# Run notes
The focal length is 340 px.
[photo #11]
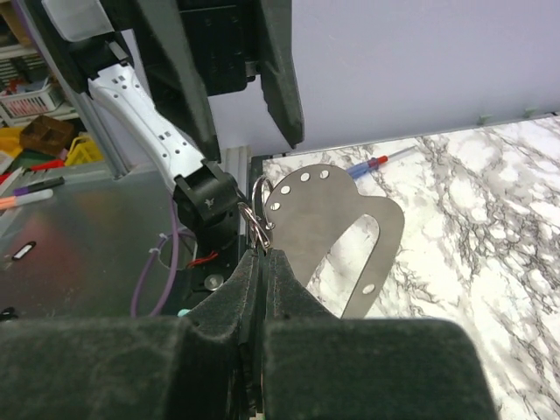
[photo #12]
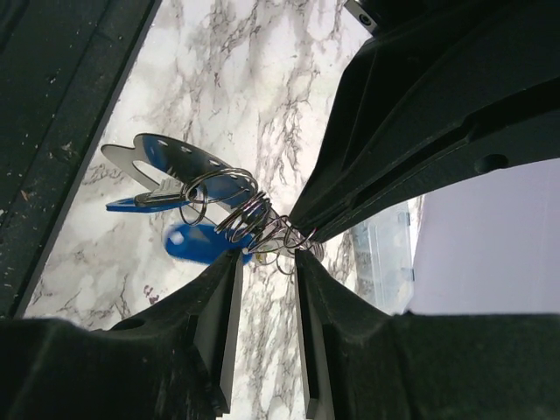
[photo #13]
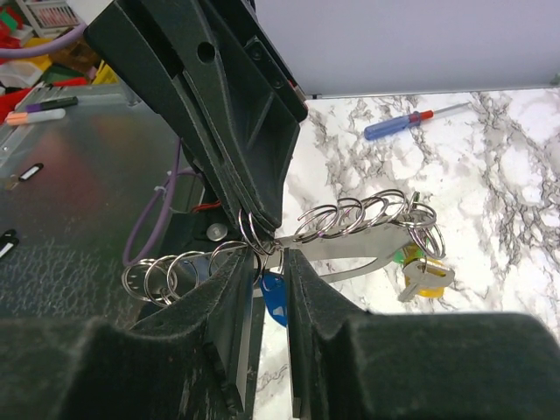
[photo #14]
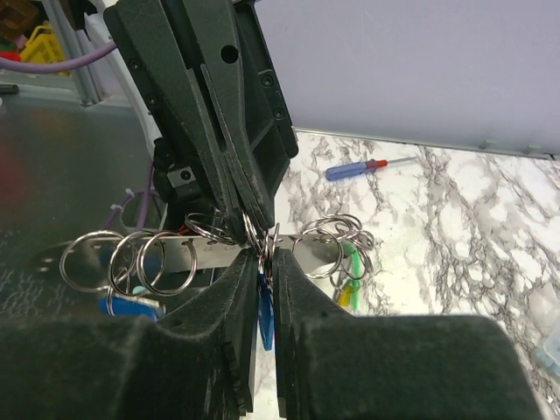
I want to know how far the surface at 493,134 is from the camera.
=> 74.2 centimetres.
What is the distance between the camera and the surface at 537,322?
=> 47.4 centimetres.
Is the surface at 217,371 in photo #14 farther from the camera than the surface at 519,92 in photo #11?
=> No.
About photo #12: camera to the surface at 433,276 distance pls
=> 76.3 centimetres.
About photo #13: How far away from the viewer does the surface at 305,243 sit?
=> 16.0 centimetres.
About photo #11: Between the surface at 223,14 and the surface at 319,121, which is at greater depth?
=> The surface at 319,121.
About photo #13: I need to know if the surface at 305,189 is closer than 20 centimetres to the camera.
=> No.
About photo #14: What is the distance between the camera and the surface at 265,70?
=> 18.1 centimetres.
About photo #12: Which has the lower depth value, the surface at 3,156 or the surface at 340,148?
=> The surface at 340,148.
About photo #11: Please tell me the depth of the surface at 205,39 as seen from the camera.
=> 19.6 centimetres.
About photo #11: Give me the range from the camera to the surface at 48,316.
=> 52.3 centimetres.
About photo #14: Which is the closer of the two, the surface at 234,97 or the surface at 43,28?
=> The surface at 234,97.
